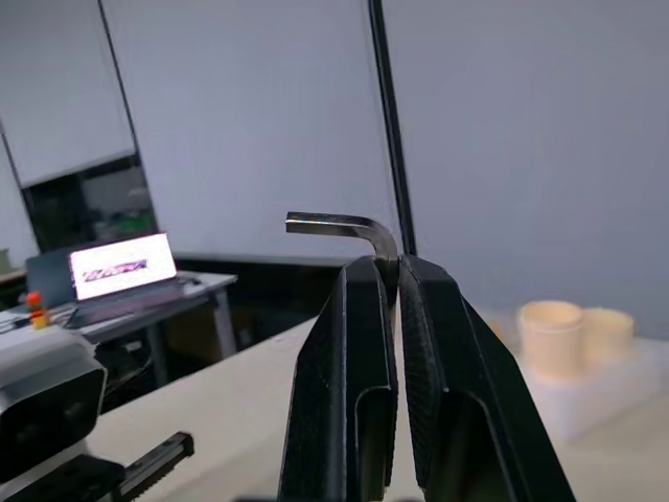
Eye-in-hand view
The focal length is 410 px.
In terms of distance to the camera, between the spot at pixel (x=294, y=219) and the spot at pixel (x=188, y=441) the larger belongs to the spot at pixel (x=188, y=441).
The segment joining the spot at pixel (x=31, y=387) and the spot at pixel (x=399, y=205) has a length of 941 mm.
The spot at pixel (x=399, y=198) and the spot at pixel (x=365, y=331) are 982 mm apart.
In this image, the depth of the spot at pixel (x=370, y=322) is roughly 69 mm.
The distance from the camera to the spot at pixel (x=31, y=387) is 148 mm.
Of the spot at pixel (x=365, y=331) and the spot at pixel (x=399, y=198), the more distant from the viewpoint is the spot at pixel (x=399, y=198).
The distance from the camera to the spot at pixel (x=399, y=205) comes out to 1031 mm.
